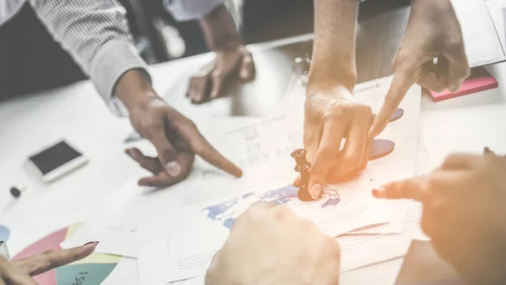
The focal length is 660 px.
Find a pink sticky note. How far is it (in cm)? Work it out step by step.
Position in the image: (469, 86)
Opposite edges: (432, 99), (493, 77)
Size in the image = sqrt((493 - 432)^2 + (99 - 77)^2) = 65 px
Real size: about 8.3 cm
Depth = focal length * real size / size in the image = 660 * 8.3 / 65 = 84.3 cm
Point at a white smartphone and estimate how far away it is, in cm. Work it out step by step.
Position in the image: (56, 161)
Opposite edges: (32, 166), (83, 155)
Size in the image = sqrt((83 - 32)^2 + (166 - 155)^2) = 52 px
Real size: about 8.5 cm
Depth = focal length * real size / size in the image = 660 * 8.5 / 52 = 107.9 cm
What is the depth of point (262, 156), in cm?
89.4
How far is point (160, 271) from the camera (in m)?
0.78
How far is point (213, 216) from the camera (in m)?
0.82
